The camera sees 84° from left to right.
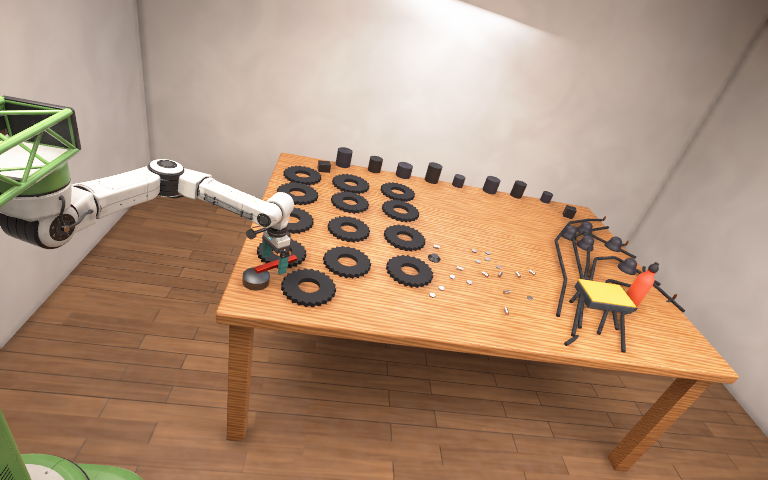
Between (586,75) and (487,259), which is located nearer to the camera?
(487,259)

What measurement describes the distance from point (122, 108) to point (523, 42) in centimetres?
254.6

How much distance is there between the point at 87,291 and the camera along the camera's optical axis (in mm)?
2238

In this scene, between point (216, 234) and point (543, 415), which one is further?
point (216, 234)

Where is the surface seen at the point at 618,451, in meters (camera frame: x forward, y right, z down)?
(2.005, 1.094, 0.986)

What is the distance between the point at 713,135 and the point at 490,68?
5.506 ft

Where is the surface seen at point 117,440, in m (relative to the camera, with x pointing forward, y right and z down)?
(1.661, -1.030, 0.775)

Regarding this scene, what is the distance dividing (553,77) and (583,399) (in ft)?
6.761

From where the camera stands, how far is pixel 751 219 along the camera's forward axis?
2.683 metres

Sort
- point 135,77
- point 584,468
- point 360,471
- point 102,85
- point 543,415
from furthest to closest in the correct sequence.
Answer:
1. point 135,77
2. point 102,85
3. point 543,415
4. point 584,468
5. point 360,471

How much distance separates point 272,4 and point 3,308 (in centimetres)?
211.8

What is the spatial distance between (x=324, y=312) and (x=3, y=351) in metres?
1.538

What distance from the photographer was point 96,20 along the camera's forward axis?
2.200 m

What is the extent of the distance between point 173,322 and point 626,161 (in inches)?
129.80

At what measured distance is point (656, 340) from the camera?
5.526 feet

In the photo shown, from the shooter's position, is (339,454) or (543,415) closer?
(339,454)

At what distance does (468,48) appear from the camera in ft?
9.190

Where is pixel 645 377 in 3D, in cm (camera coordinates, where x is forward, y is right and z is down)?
(260.1, 158.2, 83.2)

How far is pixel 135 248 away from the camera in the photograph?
2589 millimetres

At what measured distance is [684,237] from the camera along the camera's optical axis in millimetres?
3152

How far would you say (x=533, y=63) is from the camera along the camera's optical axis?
2871 mm

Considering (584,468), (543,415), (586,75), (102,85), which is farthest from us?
(586,75)

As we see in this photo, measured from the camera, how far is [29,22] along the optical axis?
68.65 inches
